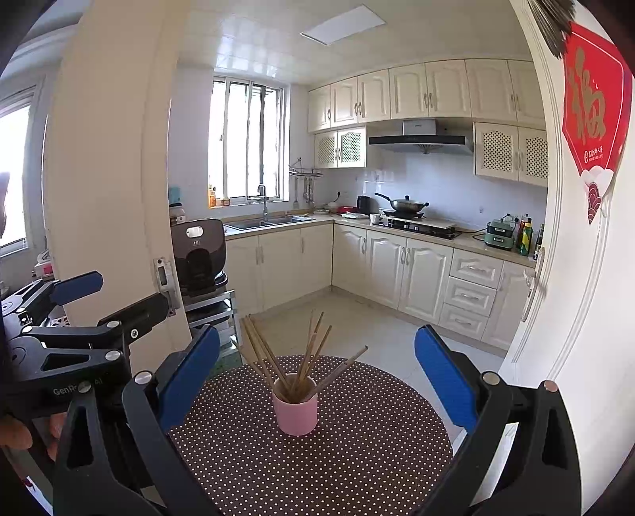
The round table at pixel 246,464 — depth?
0.293m
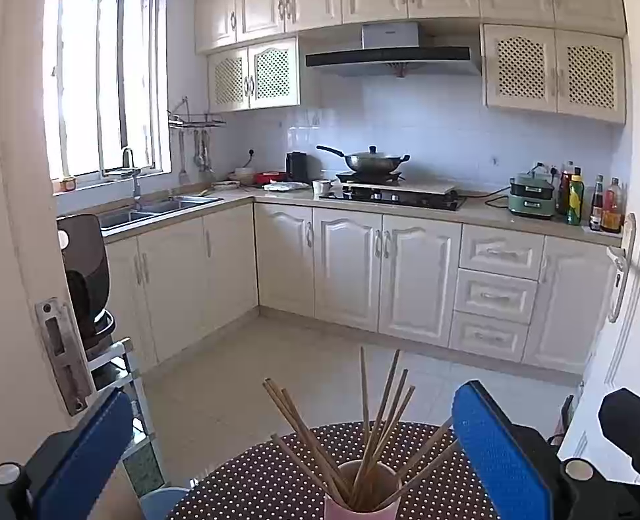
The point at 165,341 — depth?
1.842m
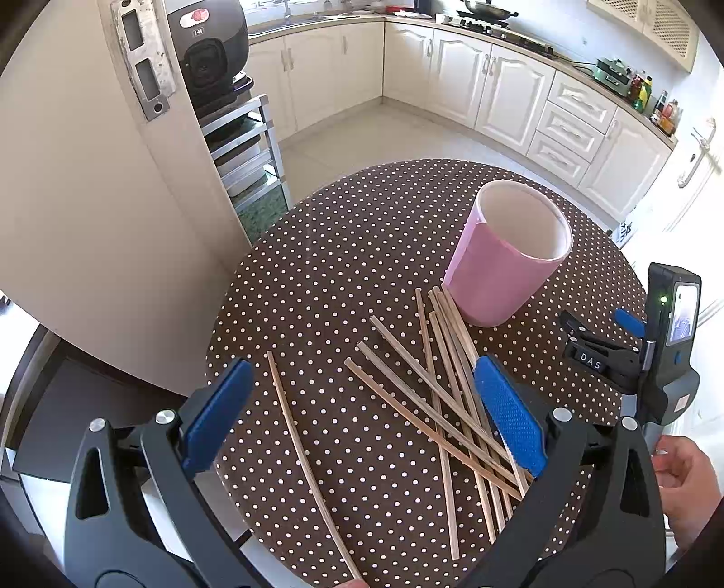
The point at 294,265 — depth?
0.272m
